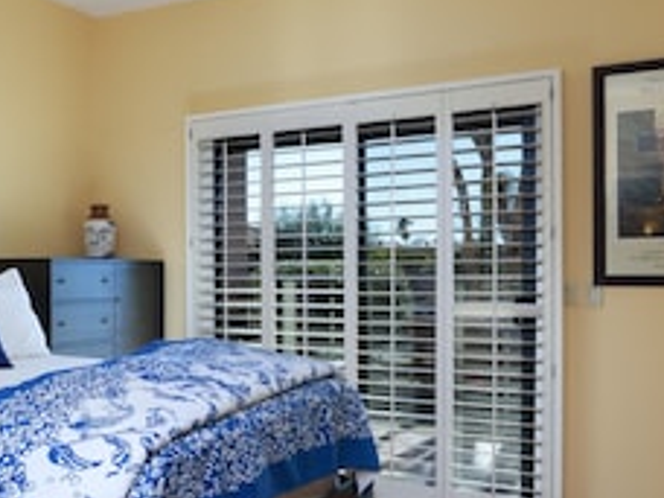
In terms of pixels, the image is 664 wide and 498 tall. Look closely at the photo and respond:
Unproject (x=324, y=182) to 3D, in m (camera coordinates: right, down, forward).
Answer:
(-0.08, -0.35, 4.56)

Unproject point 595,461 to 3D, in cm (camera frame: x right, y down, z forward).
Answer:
(116, 100, 426)

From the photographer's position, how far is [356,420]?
10.7ft

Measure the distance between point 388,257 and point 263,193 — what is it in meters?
0.79

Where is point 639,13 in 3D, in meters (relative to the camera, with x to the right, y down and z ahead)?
(1.29, -1.05, 4.24)

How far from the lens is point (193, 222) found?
4832mm

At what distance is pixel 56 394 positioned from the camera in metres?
2.22

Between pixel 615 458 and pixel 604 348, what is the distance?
0.51 metres

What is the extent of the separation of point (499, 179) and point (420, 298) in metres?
0.68

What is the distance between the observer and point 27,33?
4.64m

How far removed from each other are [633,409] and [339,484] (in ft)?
5.50

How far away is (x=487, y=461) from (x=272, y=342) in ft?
4.01

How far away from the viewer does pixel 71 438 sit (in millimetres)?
1933

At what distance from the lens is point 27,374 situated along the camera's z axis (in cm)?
298

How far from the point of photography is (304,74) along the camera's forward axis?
15.4 feet

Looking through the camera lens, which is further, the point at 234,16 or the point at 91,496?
the point at 234,16

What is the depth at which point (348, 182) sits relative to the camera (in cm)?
450

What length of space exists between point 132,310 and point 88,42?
1.83 meters

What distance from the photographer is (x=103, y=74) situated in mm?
5173
